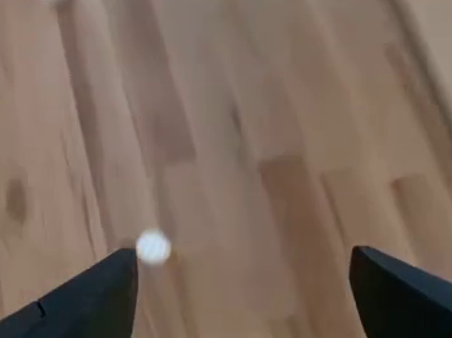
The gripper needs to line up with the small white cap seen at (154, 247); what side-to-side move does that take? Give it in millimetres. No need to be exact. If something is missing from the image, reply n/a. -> left by 55
